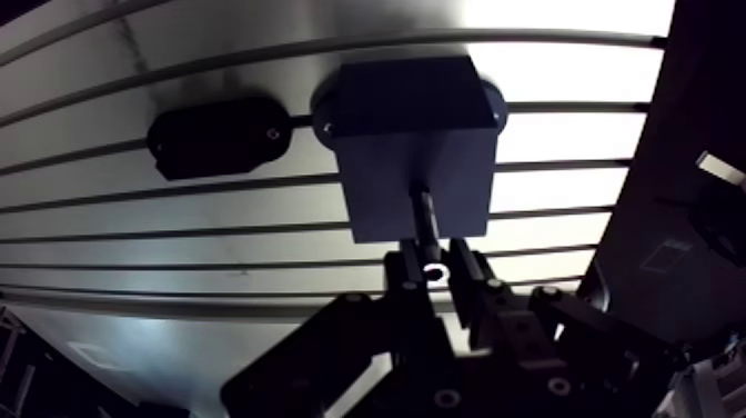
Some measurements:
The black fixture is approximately 47mm in width.
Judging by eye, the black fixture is 255mm from the camera.
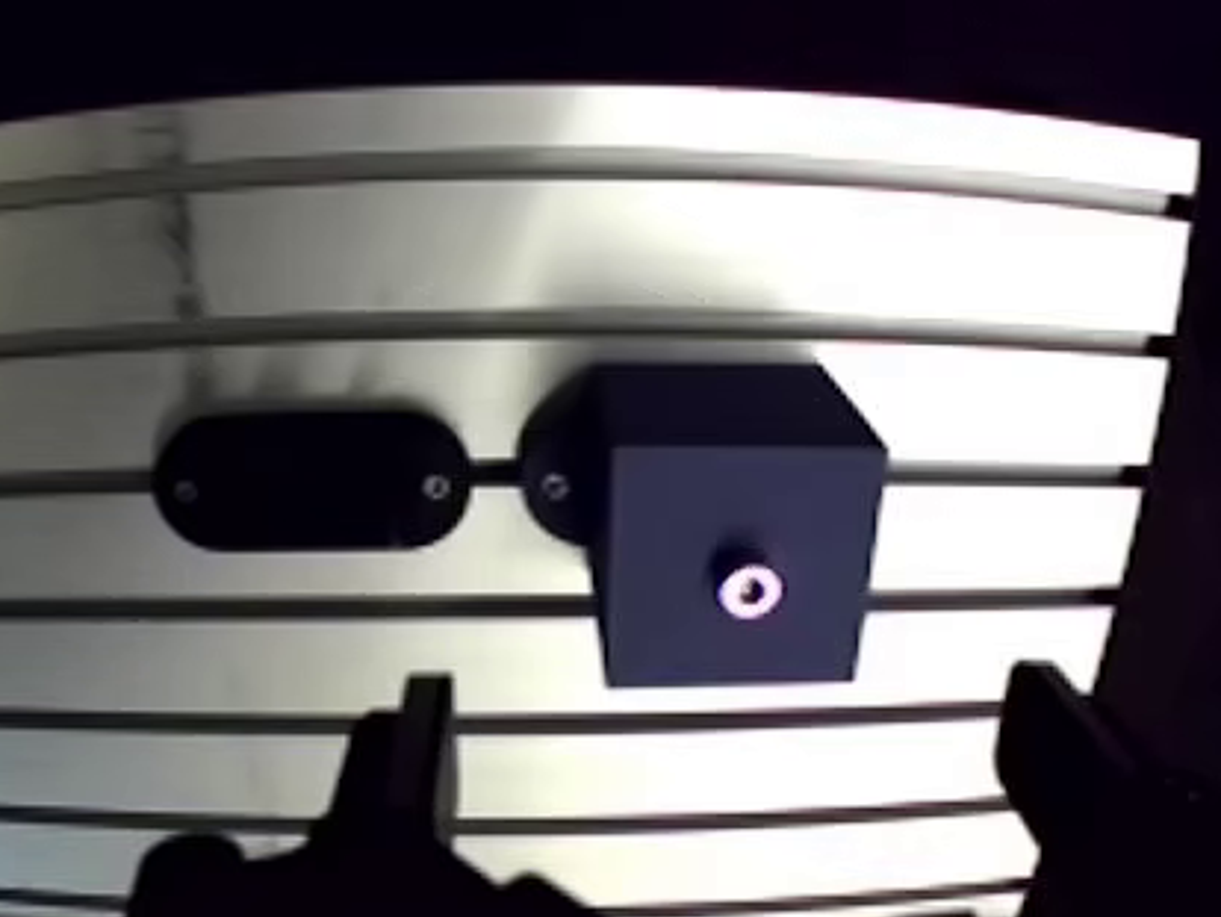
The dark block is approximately 75mm in width.
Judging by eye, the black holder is 350mm from the camera.
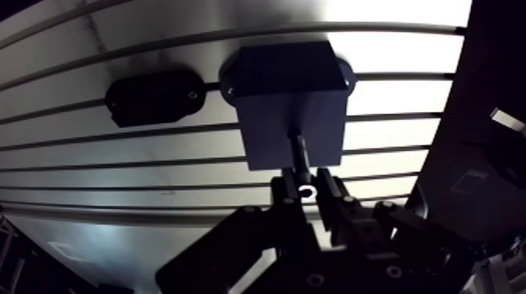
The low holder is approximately 46mm in width.
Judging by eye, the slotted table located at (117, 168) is 364mm from the camera.
